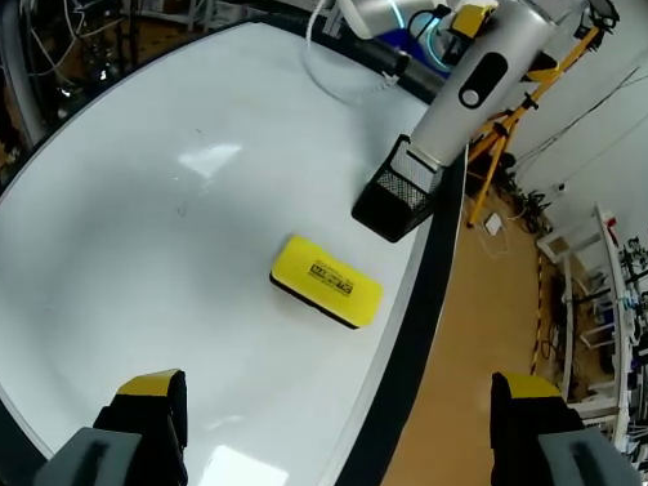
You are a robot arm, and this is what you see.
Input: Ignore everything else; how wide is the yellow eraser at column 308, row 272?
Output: about 5.2 cm
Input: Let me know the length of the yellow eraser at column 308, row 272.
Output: about 11.1 cm
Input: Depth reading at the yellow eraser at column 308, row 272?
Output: about 26.2 cm
